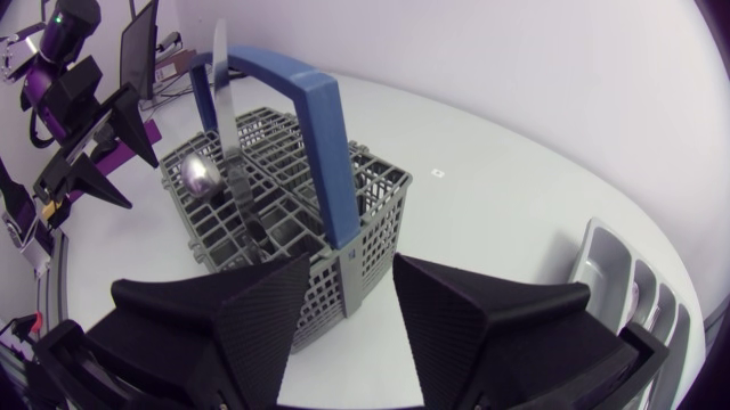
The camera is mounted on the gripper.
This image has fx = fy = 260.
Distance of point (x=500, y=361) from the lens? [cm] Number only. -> 4.1
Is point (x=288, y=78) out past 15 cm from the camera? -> No.
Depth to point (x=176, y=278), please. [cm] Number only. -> 24.8
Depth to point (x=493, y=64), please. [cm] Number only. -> 45.9
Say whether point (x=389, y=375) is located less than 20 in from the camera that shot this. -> Yes.
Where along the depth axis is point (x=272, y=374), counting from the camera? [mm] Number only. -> 74
